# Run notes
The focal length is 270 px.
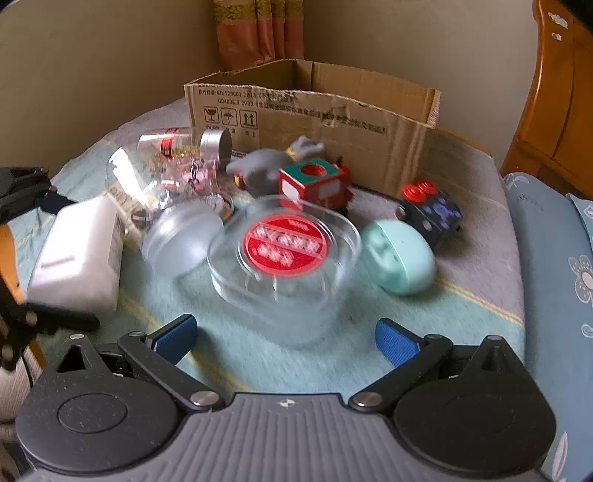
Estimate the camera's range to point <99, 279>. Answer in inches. Approx. 5.3 inches.
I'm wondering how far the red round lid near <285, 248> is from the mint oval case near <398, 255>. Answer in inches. Approx. 3.0 inches.
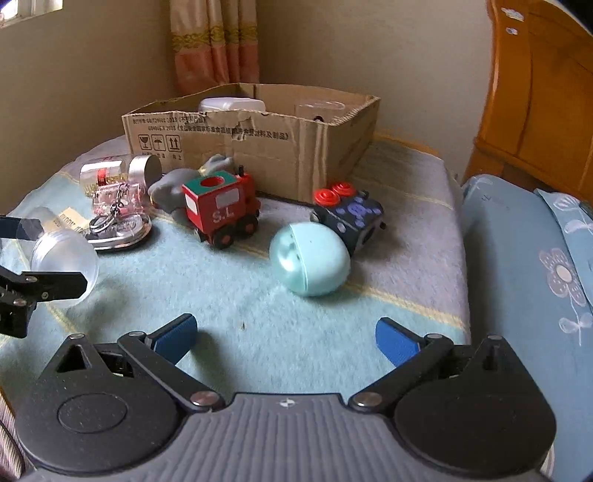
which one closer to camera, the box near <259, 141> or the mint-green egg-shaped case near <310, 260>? The mint-green egg-shaped case.
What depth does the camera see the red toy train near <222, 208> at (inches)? Approx. 7.2 inches.
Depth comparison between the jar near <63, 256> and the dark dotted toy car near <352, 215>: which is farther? The dark dotted toy car.
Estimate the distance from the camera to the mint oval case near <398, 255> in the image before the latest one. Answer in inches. Approx. 6.5 inches.
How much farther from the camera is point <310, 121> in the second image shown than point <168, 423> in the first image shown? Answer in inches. 5.6 inches.
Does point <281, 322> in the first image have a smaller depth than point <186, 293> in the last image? Yes.
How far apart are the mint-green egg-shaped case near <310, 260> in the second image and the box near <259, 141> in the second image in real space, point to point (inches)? Approx. 4.5 inches.
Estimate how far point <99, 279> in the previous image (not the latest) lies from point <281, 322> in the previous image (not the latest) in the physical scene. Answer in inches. Approx. 4.3 inches.
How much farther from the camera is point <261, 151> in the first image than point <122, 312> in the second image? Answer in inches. 2.1 inches.
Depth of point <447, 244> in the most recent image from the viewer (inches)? Approx. 8.4 inches.
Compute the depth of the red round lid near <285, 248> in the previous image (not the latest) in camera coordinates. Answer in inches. Approx. 5.6 inches.
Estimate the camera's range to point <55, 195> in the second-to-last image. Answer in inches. Approx. 6.4 inches.
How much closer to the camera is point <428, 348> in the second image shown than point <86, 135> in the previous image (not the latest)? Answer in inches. 15.1 inches.
